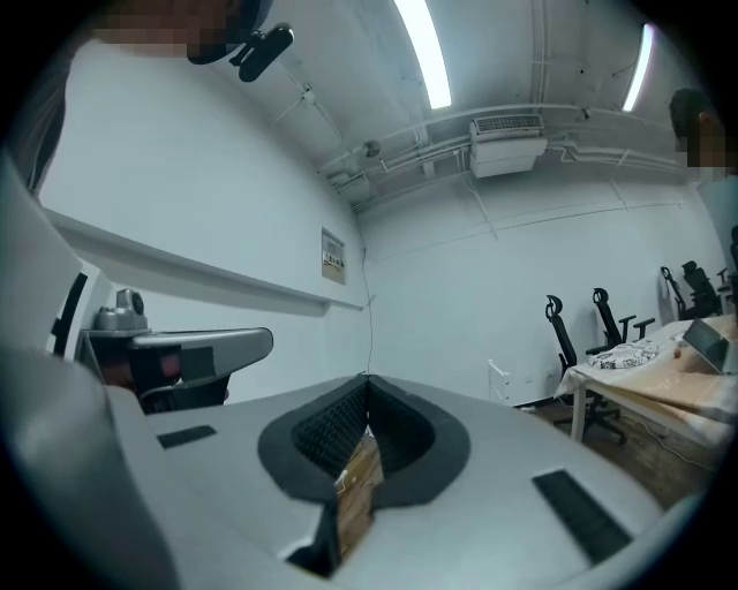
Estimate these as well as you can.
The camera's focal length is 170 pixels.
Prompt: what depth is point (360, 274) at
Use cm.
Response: Approximately 220 centimetres

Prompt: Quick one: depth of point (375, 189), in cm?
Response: Approximately 211 centimetres

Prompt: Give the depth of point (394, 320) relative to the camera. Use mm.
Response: Approximately 2049 millimetres

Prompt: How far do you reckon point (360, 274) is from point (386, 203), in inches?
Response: Approximately 45 inches

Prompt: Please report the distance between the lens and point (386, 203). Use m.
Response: Approximately 2.36 metres

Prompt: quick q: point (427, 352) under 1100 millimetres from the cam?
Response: No

